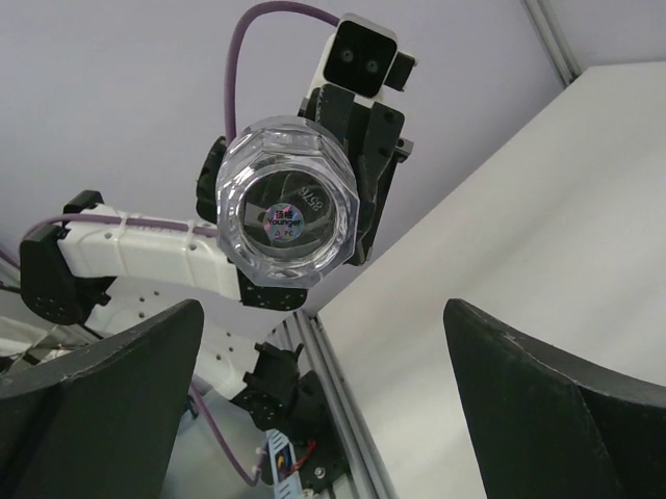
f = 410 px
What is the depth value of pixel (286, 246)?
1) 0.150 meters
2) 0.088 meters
1
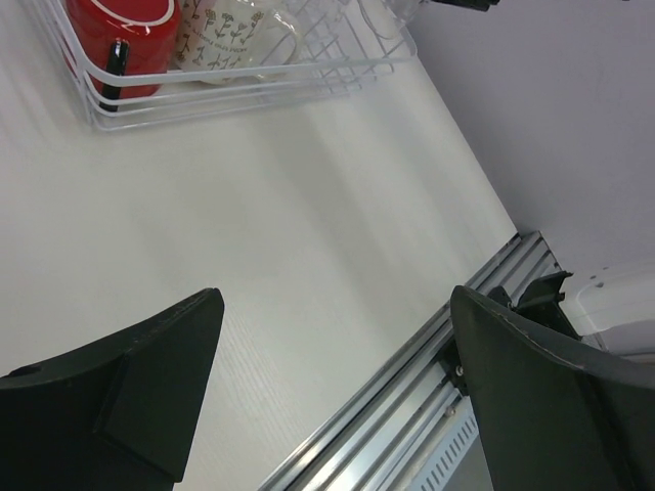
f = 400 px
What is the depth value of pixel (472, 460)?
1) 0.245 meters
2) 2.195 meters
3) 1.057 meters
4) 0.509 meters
4
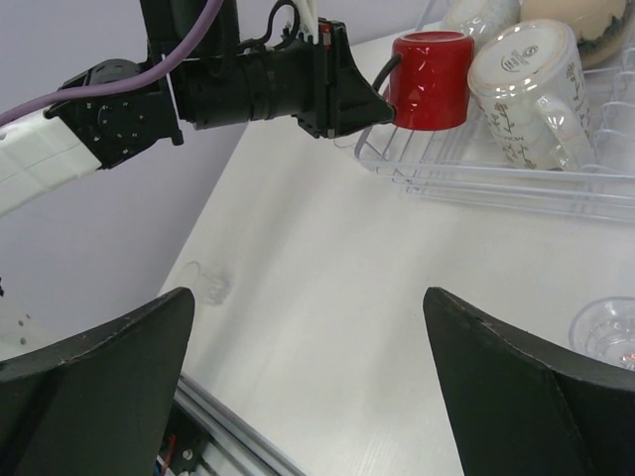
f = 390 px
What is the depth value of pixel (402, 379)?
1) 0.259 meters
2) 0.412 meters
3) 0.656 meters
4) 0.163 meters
2
